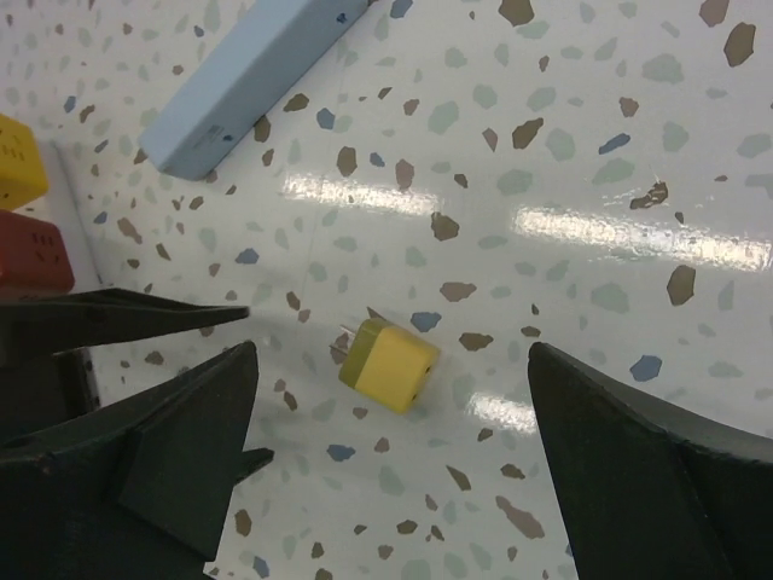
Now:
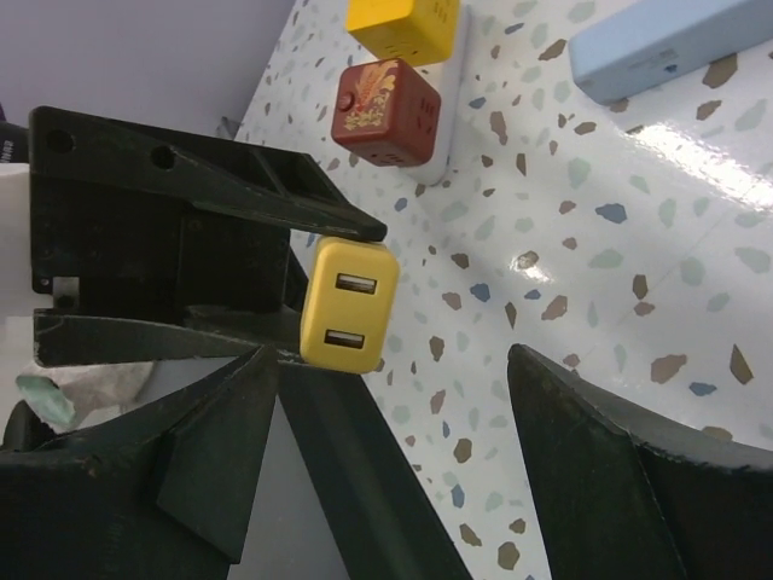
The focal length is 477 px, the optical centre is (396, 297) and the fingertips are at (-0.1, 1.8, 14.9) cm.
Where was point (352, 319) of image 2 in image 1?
out of view
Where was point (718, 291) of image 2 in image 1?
[339, 276]
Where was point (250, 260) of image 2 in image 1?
out of view
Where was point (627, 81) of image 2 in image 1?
[203, 157]
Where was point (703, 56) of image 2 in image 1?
[244, 122]
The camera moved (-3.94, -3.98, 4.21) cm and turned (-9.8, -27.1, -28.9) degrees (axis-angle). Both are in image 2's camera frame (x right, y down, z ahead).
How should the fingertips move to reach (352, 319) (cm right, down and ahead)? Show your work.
In image 1: out of view, so can't triangulate
Depth: about 14.6 cm
Right of the camera = (x - centre x) * depth / focal length = (352 - 396) * 14.6 / 477 = -1.3 cm
Down from the camera = (y - centre y) * depth / focal length = (319 - 297) * 14.6 / 477 = 0.7 cm
Offset = (right, down, depth) - fingertips = (-1.3, 0.7, 14.6) - (-0.1, 1.8, 14.9) = (-1.2, -1.1, -0.3) cm
Between the fingers? maybe
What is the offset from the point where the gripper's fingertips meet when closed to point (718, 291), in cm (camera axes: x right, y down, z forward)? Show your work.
In image 1: (339, 276)
Lens distortion: small
Corrected for the turn = (339, 276) rotated by (9.8, 27.1, 28.9) degrees = (606, 224)
Parallax in x = 606 - 718 = -112 px
Pixels from centre = 606 - 396 = 210 px
Depth = (focal length * move right - pixels from centre * move ahead) / parallax = (477 * (-3.94) - 210 * 4.21) / (-112) = (-1879.38 - 884.1) / (-112) = -2763.48 / (-112) = 24.7 cm
Right of the camera: about 17.0 cm
Down from the camera: about -0.3 cm
Offset = (right, down, depth) - fingertips = (17.0, -0.3, 24.7) - (-0.1, 1.8, 14.9) = (17.1, -2.1, 9.8) cm
Between the fingers? no
